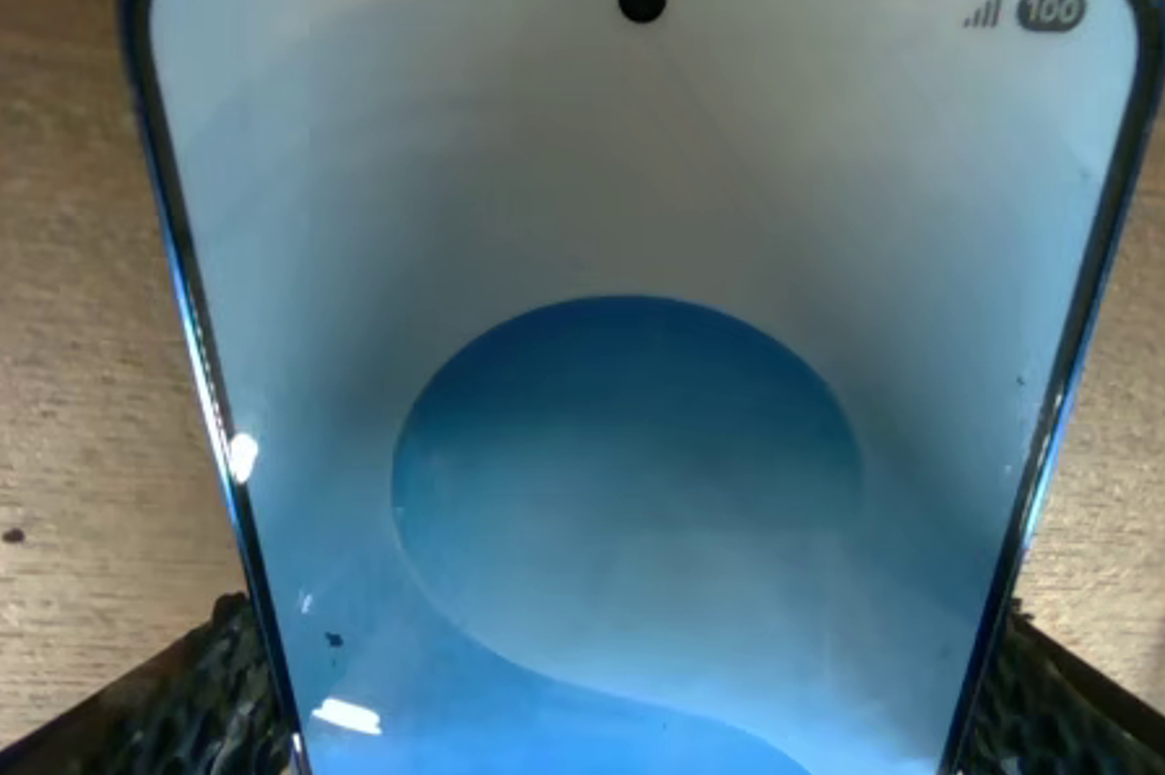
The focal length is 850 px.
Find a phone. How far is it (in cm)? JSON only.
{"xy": [646, 185], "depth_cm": 6.6}
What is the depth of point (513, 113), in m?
0.064
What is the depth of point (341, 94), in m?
0.063
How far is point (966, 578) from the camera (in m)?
0.081
